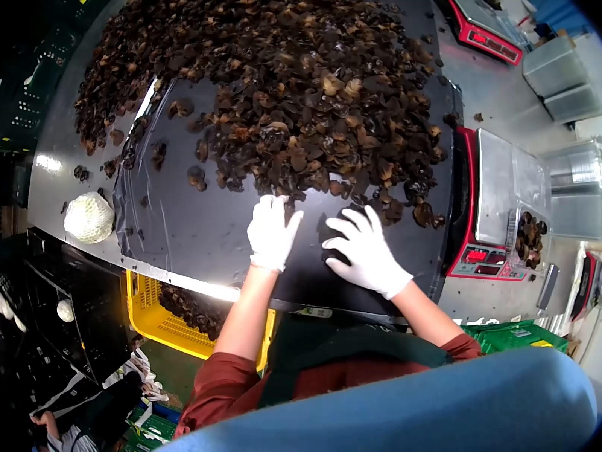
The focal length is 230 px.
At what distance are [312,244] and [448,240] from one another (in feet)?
0.974

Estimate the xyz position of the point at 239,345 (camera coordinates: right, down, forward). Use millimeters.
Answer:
(-100, 190, 325)

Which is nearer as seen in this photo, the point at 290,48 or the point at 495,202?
the point at 495,202

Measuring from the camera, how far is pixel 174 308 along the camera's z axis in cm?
85.1

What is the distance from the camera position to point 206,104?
16.35 inches

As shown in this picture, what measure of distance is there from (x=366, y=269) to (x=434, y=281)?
218mm

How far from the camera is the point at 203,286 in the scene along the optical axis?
1.472 feet

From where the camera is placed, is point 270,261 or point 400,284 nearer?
point 400,284

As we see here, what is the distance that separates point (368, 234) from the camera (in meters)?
0.361

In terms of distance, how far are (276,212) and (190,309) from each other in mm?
690

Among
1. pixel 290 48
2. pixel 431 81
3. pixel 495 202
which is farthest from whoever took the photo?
pixel 431 81

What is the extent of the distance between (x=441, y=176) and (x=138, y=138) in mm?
692

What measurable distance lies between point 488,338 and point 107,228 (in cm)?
104.4

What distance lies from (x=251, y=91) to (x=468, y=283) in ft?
2.014

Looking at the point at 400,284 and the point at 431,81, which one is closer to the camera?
the point at 400,284

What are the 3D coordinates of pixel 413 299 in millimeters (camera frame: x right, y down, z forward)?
(176, 114, 318)

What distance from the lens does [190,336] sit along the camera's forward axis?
765 mm

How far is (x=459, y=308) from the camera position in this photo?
43.3 centimetres

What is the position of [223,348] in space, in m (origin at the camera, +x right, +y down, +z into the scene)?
(-0.127, 0.196, 0.322)

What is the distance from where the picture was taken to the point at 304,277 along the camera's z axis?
434 millimetres

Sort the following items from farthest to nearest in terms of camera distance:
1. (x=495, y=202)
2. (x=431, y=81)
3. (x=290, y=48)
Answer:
1. (x=431, y=81)
2. (x=290, y=48)
3. (x=495, y=202)

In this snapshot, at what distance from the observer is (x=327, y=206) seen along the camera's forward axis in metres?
0.428

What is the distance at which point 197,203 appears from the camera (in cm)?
43.0
